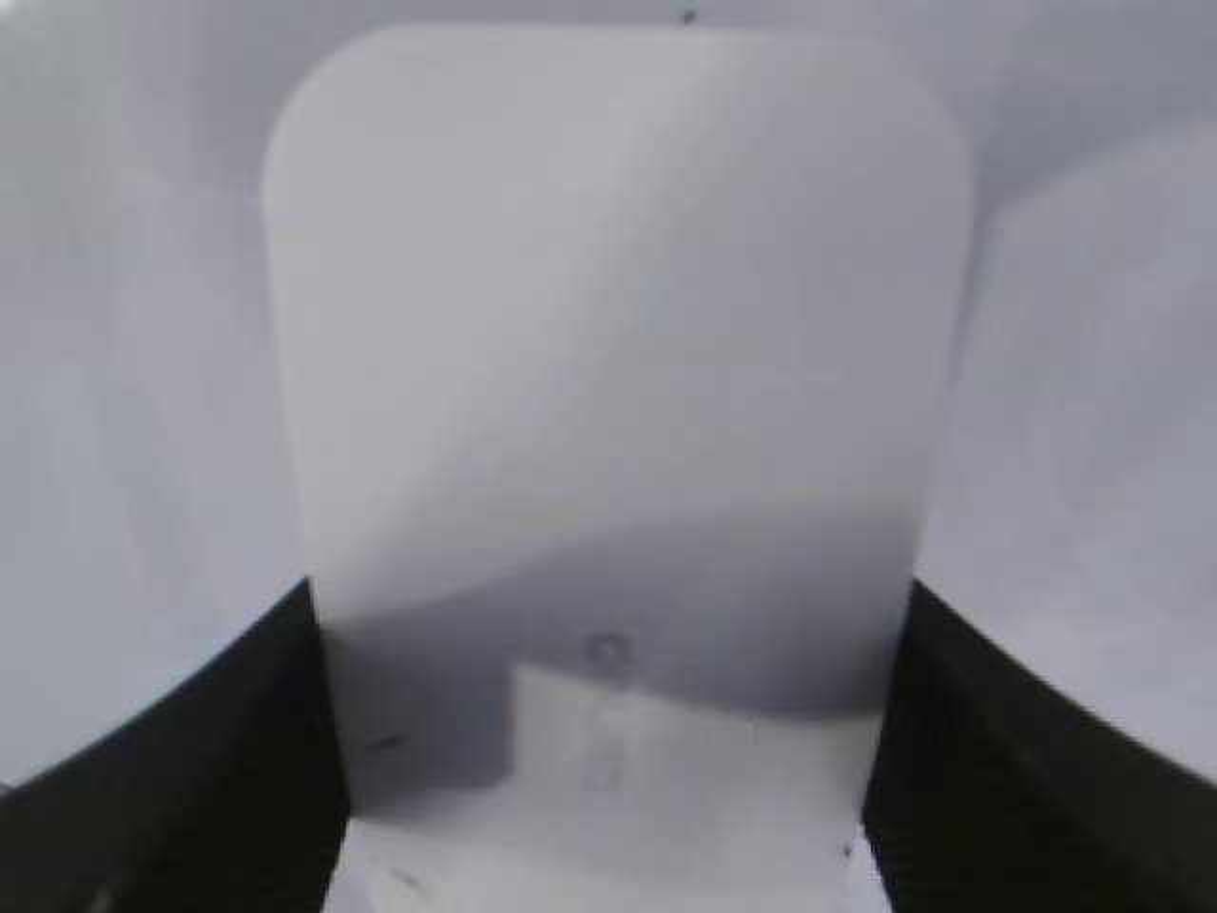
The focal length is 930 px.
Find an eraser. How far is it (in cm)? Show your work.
Location: (618, 381)
Edges: (297, 468), (923, 468)
Span in the image = 923 - 297 = 626 px
Real span ≈ 6.2 cm
Depth = focal length · real span / span in the image = 930 · 6.2 / 626 = 9.2 cm
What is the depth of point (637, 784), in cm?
10.6
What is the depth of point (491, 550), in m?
0.10
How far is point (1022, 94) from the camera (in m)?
0.19
